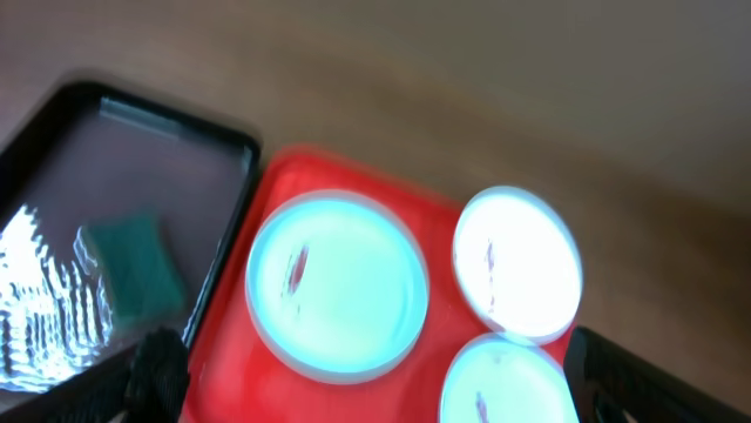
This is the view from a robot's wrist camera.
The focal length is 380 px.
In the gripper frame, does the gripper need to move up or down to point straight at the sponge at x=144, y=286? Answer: down
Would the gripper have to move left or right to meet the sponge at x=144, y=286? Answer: left
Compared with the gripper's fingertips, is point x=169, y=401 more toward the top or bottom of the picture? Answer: bottom
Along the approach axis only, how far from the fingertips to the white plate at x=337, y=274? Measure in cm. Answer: roughly 25.0cm
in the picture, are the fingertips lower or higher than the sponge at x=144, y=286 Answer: lower
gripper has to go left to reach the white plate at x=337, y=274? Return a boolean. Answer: true
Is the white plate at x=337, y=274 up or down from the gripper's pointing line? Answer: down
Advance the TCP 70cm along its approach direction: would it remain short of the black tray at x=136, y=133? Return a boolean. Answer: false
